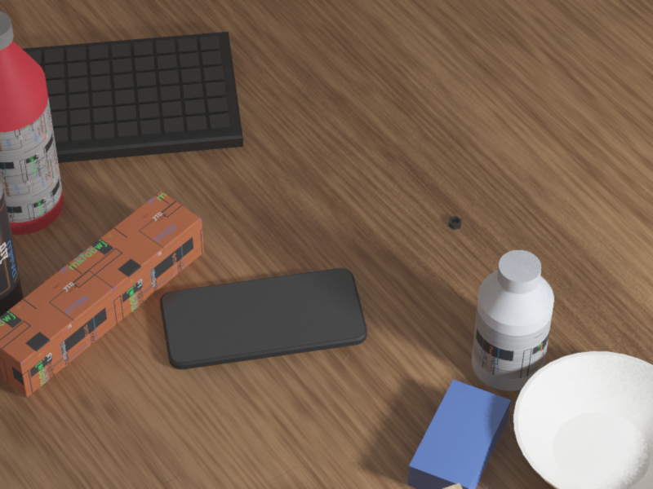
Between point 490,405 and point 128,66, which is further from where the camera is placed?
point 128,66

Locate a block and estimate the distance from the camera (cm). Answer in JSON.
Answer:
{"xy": [459, 438], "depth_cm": 132.7}

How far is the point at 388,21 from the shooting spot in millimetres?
1650

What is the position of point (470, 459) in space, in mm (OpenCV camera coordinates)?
(101, 151, 1316)

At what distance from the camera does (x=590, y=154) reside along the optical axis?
60.82 inches

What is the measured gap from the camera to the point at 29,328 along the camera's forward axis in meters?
1.37

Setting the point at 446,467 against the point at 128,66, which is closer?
the point at 446,467

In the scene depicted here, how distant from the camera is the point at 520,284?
4.300 feet

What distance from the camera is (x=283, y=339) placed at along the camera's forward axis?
140.6 cm

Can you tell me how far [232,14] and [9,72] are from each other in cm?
32.8

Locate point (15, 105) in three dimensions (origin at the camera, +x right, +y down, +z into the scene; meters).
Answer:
(-0.229, -0.103, 1.383)

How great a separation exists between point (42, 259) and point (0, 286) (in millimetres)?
86

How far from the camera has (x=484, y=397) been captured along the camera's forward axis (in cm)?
135.1

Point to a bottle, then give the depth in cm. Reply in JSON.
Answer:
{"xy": [512, 323], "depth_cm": 132.7}

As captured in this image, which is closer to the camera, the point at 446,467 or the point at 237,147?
the point at 446,467

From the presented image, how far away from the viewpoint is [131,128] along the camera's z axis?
1538mm

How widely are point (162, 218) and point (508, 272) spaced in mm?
286

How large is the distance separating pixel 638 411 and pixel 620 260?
15.4cm

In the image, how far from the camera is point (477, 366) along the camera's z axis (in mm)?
1386
